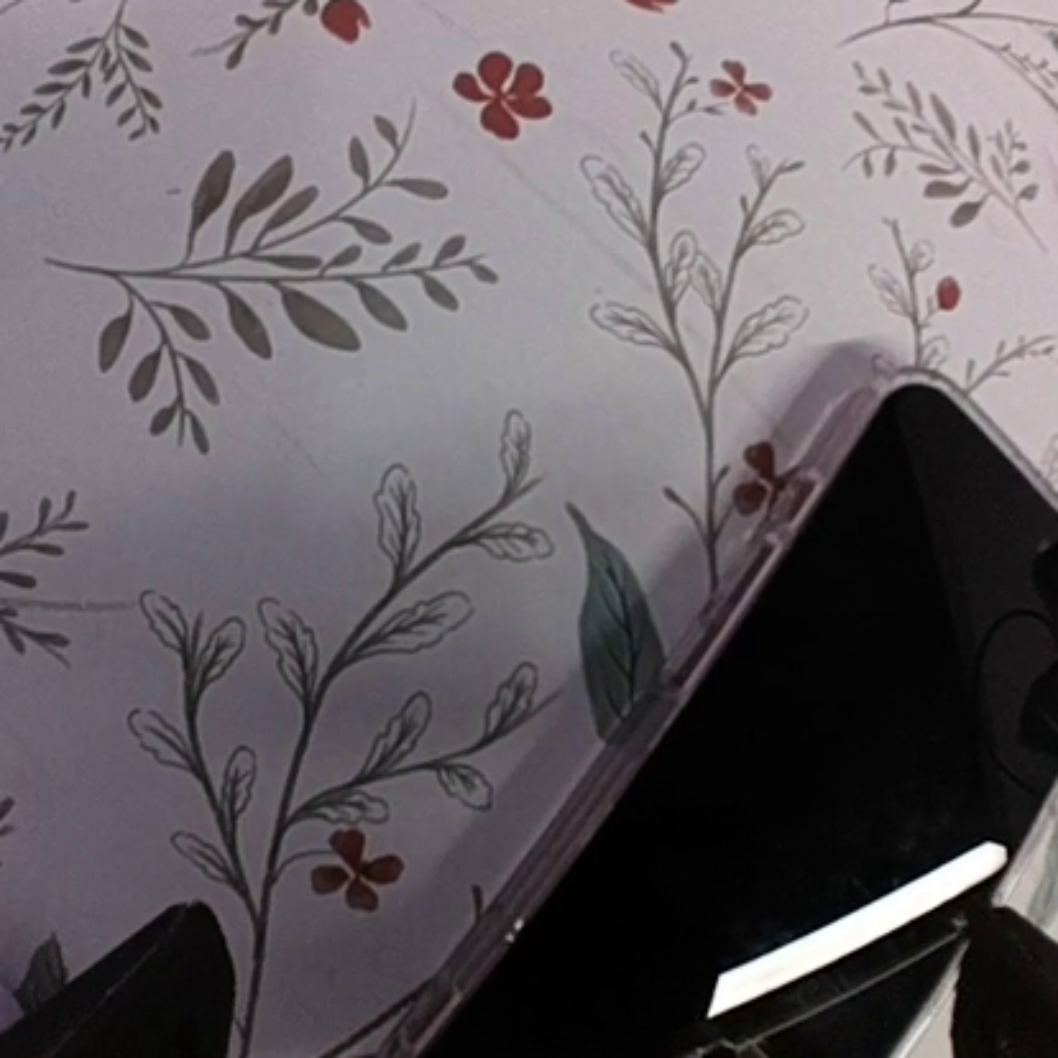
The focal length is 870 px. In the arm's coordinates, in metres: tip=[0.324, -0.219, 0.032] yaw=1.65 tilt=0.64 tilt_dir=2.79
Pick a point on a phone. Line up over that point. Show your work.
Phone: at (721, 972)
Where the gripper would land: (550, 922)
Error right in the image ≈ 0.026 m
Error up in the image ≈ -0.011 m
Image right, in the arm's axes = (cos(yaw), sin(yaw)) = (cos(1.65), sin(1.65)) = (-0.079, 0.997)
Image up, in the arm's axes = (-sin(yaw), cos(yaw)) = (-0.997, -0.079)
Move = error right × image right + error up × image up = 0.026 × (-0.079, 0.997) + (-0.011) × (-0.997, -0.079) = (0.009, 0.027) m
New position = tip + move = (0.324, -0.219) + (0.009, 0.027) = (0.333, -0.192) m
Length of the move = √(0.009² + 0.027²) = 0.028 m
Lined up to begin with (within 0.02 m)? 0.028 ≥ 0.02, so no
